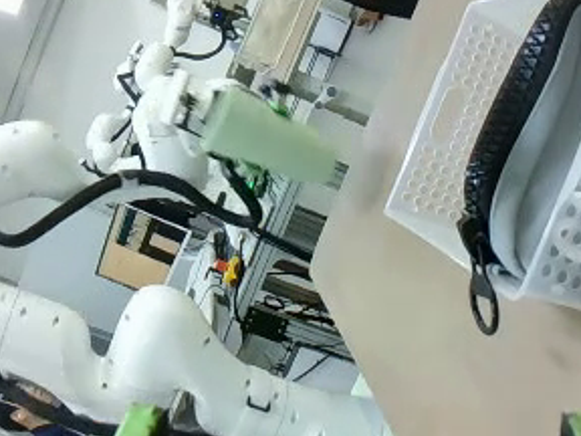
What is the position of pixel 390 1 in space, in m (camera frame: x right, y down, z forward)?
(0.368, -0.804, 2.607)

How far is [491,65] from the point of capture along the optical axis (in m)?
0.657

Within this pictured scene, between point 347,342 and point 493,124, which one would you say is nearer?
point 493,124

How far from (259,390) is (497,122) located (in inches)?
25.33

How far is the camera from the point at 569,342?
1.449 feet

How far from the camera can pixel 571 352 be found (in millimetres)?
435

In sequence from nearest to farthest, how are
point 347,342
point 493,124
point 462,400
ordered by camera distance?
1. point 493,124
2. point 462,400
3. point 347,342

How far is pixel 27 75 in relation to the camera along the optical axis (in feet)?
16.562

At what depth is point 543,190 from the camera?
1.355ft

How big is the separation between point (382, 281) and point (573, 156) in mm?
415

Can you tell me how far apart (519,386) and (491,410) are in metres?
0.037

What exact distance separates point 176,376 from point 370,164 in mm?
382

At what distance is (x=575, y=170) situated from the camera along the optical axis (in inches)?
14.98

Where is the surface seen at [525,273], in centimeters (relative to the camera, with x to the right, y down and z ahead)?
(13.0, 3.1, 39.0)

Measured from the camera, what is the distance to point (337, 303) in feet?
3.104

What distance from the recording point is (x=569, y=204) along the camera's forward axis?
385mm

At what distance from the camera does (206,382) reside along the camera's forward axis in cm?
94.4

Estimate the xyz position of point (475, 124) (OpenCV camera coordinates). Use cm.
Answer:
(17.0, -8.6, 65.5)

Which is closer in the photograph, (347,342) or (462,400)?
(462,400)

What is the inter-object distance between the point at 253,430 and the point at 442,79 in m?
0.558

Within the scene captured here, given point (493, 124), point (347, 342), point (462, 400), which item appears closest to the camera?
point (493, 124)
